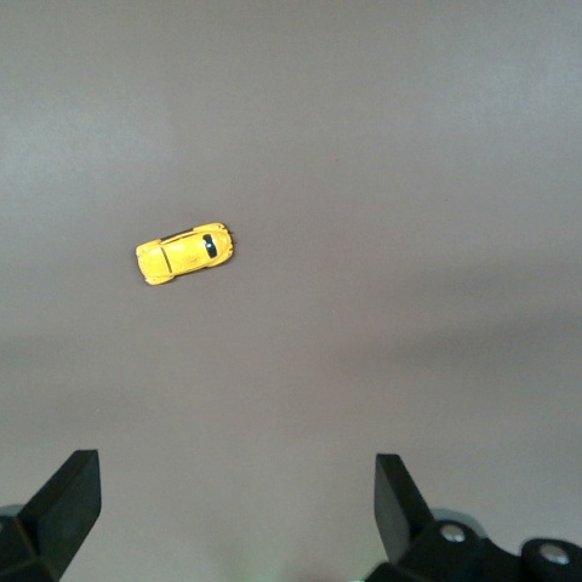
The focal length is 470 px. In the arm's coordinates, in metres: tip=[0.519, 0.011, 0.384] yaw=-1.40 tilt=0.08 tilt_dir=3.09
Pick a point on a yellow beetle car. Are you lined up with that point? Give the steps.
Yellow beetle car: at (203, 247)
Where the gripper would land: (265, 281)
Error right in the picture ≈ -0.065 m
Error up in the picture ≈ 0.042 m
Picture right, in the arm's axes = (cos(yaw), sin(yaw)) = (cos(-1.40), sin(-1.40)) = (0.170, -0.985)
Picture up, in the arm's axes = (-sin(yaw), cos(yaw)) = (0.985, 0.170)
Move = error right × picture right + error up × picture up = -0.065 × (0.170, -0.985) + 0.042 × (0.985, 0.170) = (0.030, 0.071) m
Goal = tip + move = (0.519, 0.011) + (0.030, 0.071) = (0.549, 0.082) m
Length of the move = √(0.030² + 0.071²) = 0.077 m
Lined up (within 0.02 m)? 0.077 ≥ 0.02, so no
